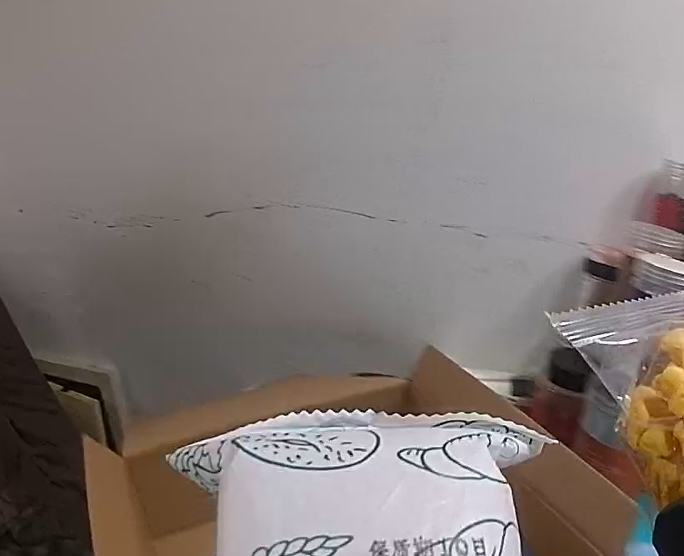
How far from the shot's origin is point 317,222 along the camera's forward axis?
0.624 meters

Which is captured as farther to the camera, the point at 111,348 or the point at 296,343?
the point at 111,348

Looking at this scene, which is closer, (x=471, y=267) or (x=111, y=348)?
(x=471, y=267)

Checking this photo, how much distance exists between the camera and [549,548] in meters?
0.270

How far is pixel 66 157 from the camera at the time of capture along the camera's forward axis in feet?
2.382

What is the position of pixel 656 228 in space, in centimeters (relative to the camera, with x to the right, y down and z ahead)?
(28.4, -6.0, 40.7)

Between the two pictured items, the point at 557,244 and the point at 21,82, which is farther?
the point at 21,82

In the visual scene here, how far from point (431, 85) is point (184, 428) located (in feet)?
1.400

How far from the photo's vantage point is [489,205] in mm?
549

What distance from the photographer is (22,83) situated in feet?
2.353

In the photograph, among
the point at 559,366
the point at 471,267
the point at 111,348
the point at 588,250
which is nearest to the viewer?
the point at 559,366

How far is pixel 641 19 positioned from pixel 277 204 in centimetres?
48.2

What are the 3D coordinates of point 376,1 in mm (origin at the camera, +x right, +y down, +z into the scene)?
(34, -320, 523)

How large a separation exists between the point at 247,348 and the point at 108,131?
0.390m

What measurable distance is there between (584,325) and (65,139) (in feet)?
2.692

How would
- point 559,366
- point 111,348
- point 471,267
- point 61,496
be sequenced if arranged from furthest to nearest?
point 111,348, point 61,496, point 471,267, point 559,366

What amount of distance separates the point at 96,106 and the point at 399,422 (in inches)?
29.74

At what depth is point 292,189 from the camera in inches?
24.50

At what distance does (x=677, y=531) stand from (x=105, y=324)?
85.5 centimetres

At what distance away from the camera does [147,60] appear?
2.078ft

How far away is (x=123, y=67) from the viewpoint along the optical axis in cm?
64.7

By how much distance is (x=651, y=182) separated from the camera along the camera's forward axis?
1.561 feet

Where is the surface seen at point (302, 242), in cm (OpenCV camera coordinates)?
(-5.0, -4.4, 63.7)
